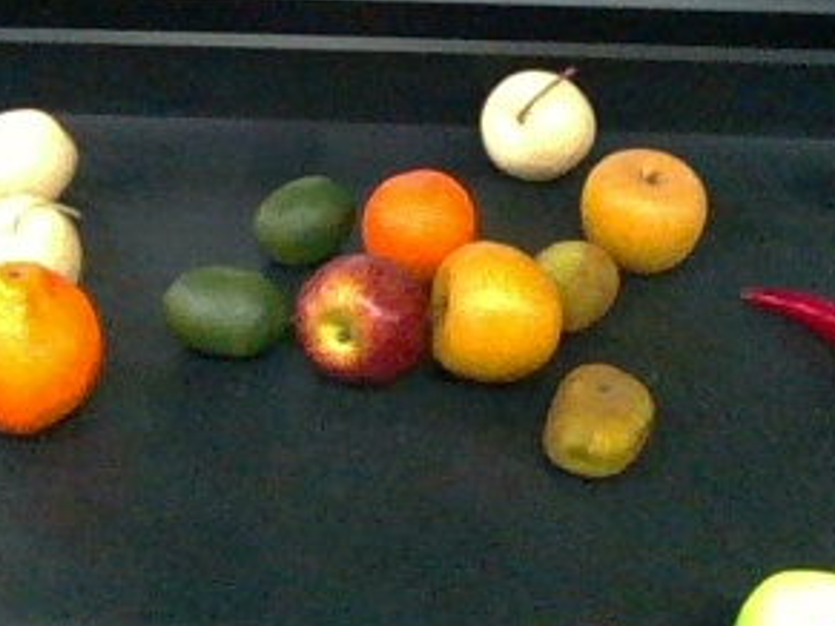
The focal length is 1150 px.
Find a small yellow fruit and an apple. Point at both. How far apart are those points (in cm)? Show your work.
Small yellow fruit: pixel (578, 279), depth: about 74.1 cm
Apple: pixel (360, 317), depth: about 68.6 cm
Gap in the image plane: about 14.5 cm
Depth gap = 74.1 - 68.6 = 5.5 cm
Straight-line distance = sqrt(gap in the image plane^2 + depth gap^2) = sqrt(14.5^2 + 5.5^2) = 15.5 cm
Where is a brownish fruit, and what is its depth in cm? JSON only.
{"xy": [601, 423], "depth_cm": 63.3}
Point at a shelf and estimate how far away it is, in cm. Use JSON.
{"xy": [248, 592], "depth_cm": 58.5}
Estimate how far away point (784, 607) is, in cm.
51.1
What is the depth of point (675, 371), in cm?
71.9
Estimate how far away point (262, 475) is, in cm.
65.1
